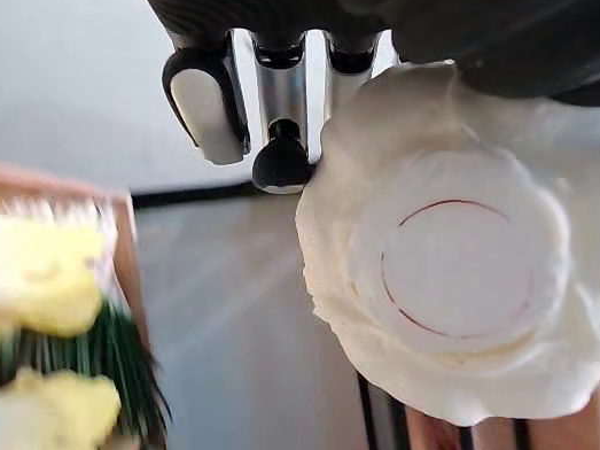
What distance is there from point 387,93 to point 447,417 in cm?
8.9

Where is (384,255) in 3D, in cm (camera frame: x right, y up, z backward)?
(2.1, -0.7, -8.3)

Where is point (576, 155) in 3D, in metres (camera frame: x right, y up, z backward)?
(0.055, 0.014, -0.066)

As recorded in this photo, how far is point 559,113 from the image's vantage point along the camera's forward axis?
0.064 m

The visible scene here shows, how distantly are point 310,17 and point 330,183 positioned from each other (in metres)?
0.039

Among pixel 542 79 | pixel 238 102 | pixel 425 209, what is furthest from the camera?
pixel 238 102

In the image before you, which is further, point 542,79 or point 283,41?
point 283,41

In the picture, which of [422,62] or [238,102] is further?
[238,102]

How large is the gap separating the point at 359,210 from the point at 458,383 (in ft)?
0.172

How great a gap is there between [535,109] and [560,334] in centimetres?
5.0

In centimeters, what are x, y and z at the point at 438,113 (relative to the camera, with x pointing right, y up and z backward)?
(3.0, 2.4, -7.4)

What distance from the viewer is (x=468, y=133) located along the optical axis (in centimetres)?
7.0

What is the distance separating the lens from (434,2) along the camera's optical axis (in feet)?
0.168

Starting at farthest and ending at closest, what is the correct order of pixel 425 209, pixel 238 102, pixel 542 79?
pixel 238 102 > pixel 425 209 > pixel 542 79

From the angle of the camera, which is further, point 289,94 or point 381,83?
point 289,94

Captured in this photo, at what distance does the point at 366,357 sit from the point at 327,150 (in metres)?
0.060

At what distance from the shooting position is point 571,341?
0.243 ft

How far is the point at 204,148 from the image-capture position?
0.385 feet

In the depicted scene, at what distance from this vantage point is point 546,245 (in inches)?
2.62

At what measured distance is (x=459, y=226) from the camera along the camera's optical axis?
7.3 centimetres

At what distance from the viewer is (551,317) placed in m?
0.073

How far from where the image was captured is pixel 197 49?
88 millimetres
